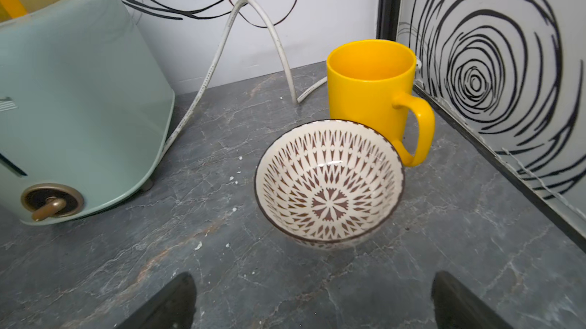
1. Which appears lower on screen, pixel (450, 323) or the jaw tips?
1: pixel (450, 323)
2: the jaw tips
1
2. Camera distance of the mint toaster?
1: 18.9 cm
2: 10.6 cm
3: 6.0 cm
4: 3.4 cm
1
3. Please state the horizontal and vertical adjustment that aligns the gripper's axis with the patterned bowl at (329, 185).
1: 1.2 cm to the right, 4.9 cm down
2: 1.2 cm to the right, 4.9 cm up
1
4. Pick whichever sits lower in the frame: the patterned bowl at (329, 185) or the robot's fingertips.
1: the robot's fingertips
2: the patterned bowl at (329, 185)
1
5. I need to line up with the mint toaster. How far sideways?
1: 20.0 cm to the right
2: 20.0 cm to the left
2
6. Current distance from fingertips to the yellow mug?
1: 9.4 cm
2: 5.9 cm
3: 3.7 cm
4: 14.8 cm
4
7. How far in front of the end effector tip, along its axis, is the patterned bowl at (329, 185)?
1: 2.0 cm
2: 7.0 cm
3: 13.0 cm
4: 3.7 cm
3
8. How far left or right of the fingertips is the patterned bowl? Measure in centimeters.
1.2 cm to the right
